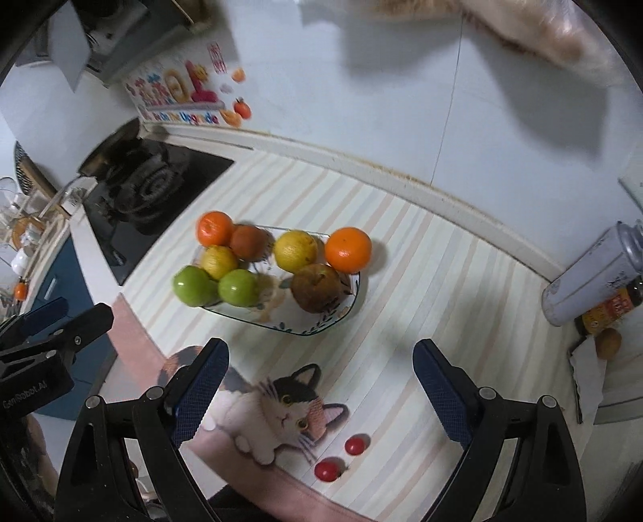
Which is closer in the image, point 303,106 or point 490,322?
point 490,322

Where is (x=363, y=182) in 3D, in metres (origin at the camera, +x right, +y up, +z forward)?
(0.084, 0.176, 0.457)

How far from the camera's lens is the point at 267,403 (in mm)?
297

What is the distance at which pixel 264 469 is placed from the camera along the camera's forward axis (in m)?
0.252

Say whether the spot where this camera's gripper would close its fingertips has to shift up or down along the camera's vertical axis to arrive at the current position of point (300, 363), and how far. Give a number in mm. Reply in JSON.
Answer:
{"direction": "down", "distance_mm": 86}

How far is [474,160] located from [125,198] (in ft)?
2.571

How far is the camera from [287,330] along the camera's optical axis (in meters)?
0.314

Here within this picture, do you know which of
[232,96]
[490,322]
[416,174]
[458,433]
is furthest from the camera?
[232,96]

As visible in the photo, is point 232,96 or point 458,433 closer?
point 458,433

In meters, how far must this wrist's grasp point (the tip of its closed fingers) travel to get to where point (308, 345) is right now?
0.211

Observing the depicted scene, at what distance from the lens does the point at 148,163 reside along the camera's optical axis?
1.800 ft

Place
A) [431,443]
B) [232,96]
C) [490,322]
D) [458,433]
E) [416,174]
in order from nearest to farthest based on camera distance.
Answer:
[458,433] < [431,443] < [490,322] < [416,174] < [232,96]

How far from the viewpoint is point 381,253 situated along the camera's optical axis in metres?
0.382

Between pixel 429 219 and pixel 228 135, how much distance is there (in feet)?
1.796

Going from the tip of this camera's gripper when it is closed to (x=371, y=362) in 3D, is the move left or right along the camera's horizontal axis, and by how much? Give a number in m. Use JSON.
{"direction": "right", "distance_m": 0.068}

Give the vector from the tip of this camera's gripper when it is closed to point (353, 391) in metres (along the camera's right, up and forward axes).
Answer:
(0.043, -0.117, 0.165)

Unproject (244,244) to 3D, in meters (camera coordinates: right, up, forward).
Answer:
(-0.111, 0.043, 0.354)

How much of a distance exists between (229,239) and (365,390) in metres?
0.299

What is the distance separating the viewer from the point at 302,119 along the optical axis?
416 mm

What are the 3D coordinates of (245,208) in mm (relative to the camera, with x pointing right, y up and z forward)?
(-145, 128, 461)

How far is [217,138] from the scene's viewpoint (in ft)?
1.988

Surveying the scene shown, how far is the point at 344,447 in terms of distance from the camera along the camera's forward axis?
26.0cm

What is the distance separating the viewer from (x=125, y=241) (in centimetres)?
47.1

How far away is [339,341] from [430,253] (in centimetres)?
20.2

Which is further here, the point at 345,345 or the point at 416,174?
the point at 416,174

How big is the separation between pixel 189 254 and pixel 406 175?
0.424 meters

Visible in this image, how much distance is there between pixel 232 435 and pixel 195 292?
0.210m
